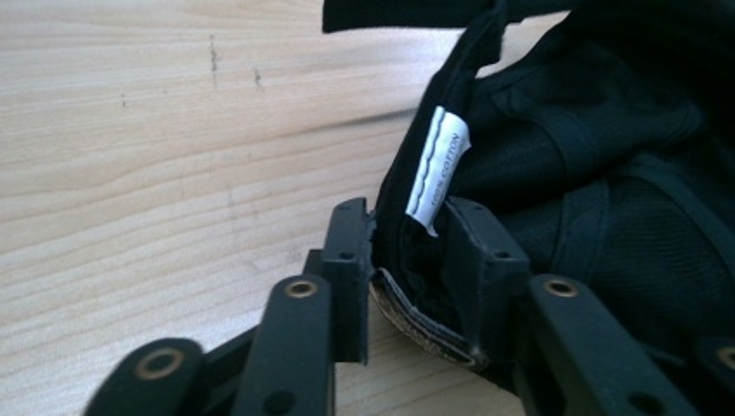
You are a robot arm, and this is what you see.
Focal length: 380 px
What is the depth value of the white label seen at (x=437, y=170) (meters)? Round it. 0.10 m.
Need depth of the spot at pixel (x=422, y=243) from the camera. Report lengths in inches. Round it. 4 in.
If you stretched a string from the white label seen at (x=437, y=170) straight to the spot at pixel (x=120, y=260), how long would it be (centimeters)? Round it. 12 cm.
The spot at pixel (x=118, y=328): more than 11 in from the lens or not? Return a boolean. False
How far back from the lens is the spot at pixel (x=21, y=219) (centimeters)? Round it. 14 cm.
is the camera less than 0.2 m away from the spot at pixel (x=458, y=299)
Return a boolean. True
